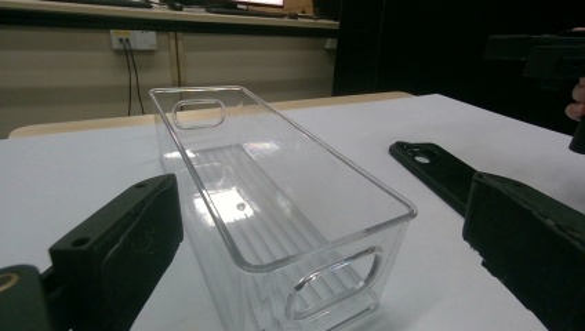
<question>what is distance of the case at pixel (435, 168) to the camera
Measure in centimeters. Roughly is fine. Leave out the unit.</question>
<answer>34</answer>
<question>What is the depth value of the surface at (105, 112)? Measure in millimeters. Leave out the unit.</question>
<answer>1348</answer>
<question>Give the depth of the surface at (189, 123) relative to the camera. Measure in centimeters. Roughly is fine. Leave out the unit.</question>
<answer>33</answer>
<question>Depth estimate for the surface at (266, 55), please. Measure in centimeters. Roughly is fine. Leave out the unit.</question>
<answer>169</answer>
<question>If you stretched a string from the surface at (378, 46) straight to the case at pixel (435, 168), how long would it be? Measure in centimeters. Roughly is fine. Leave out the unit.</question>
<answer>134</answer>
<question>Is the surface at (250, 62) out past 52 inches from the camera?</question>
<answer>yes</answer>
